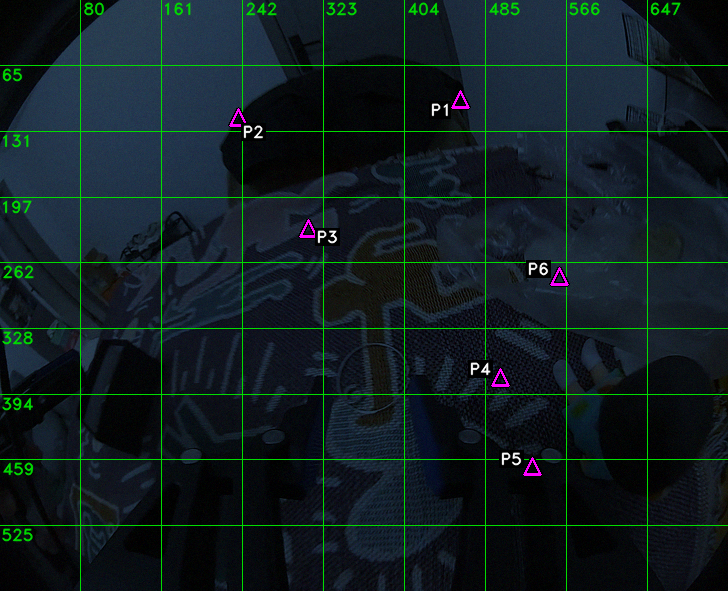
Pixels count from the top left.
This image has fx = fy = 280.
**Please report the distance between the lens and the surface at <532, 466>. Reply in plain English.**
Depth: 6.2 cm.

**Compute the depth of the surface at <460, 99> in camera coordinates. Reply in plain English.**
Around 45.5 cm.

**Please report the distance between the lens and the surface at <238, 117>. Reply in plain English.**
46.7 cm from the camera.

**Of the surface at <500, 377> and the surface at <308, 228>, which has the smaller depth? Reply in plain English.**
That's the surface at <500, 377>.

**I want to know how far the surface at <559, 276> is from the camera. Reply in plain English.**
11.2 cm or so.

